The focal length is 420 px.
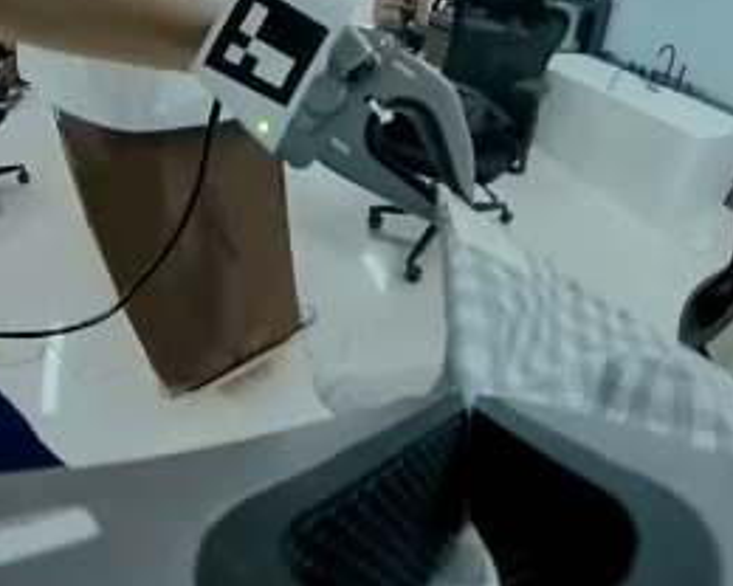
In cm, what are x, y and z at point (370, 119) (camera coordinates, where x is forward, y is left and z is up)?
(25.8, 0.0, 10.9)

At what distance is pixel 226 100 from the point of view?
0.22 meters

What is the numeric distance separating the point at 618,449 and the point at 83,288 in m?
1.89

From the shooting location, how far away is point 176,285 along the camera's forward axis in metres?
0.91

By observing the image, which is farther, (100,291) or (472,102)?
(100,291)

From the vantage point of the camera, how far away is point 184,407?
127.0 centimetres

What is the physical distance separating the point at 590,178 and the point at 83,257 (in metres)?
2.60

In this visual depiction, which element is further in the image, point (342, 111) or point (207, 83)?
point (342, 111)

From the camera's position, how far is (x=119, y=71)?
55.6 centimetres

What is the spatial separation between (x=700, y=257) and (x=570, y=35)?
7.282 ft

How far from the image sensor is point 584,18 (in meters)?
2.55

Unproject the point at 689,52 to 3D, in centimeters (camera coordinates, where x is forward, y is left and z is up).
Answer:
(189.3, -201.9, 147.6)

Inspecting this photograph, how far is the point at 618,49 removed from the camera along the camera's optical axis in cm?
238.6

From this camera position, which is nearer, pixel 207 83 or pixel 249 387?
pixel 207 83

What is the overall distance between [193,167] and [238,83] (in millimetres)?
628

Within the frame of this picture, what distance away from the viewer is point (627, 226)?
1904 mm

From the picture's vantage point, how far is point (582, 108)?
209.0 cm

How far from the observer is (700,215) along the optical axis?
6.294ft

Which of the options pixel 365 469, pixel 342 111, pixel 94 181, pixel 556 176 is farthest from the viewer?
pixel 556 176

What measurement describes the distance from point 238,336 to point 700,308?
3.600ft

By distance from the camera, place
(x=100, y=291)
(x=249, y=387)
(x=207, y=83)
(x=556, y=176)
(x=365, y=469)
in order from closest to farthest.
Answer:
(x=365, y=469) → (x=207, y=83) → (x=249, y=387) → (x=100, y=291) → (x=556, y=176)

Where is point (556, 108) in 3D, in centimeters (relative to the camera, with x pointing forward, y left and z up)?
(226.3, -115.2, 112.1)

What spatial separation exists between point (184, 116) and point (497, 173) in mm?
1036
